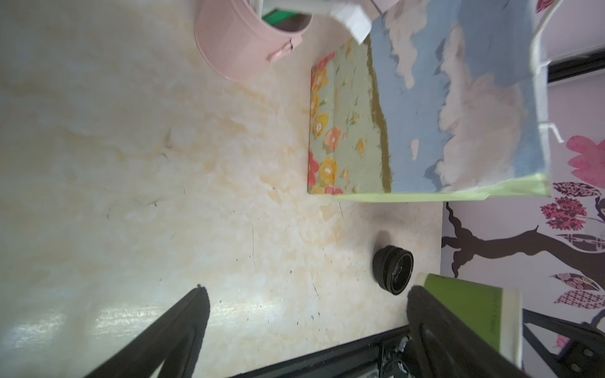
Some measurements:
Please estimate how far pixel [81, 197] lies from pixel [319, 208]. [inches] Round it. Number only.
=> 12
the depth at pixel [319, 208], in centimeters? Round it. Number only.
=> 37
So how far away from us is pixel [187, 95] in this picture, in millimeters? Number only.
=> 250
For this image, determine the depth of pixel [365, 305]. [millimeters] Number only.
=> 445
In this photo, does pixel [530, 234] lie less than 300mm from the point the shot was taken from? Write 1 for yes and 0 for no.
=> 0
